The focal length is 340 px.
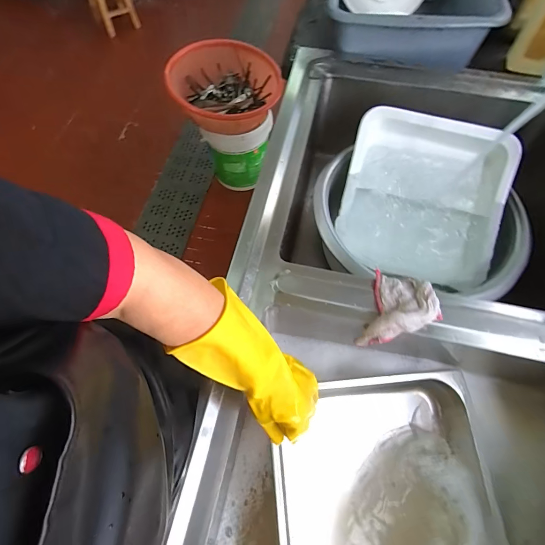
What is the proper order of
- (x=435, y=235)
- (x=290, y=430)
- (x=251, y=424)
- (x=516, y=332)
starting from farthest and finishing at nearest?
(x=435, y=235), (x=251, y=424), (x=516, y=332), (x=290, y=430)

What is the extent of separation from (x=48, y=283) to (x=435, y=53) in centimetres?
90.5

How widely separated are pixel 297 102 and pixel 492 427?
75.9cm

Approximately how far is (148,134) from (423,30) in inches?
61.88

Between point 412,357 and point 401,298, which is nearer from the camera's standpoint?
point 401,298

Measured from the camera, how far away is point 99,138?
185.3 centimetres

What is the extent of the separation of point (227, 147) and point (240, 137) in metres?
0.084

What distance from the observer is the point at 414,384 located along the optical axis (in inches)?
23.91

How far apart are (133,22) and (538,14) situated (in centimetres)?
231.2

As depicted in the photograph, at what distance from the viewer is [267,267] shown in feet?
1.797

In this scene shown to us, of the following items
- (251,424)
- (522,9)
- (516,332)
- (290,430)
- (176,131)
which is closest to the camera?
(290,430)

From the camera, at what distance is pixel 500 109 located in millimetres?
746

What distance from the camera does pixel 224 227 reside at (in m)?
1.523

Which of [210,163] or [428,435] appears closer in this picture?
[428,435]

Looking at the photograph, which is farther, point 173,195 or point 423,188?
point 173,195

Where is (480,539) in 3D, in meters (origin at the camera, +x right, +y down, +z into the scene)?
(0.324, 0.417, 0.527)

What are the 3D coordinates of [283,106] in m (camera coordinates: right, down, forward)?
(0.026, -0.370, 0.751)

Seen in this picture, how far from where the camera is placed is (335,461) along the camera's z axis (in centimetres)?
58.1

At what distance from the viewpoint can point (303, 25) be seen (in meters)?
0.952

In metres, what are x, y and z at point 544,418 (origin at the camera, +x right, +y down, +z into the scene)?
(0.477, 0.255, 0.590)

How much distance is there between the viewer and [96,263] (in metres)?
0.224

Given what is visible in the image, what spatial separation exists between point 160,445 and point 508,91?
0.924 m

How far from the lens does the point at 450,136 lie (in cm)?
71.1
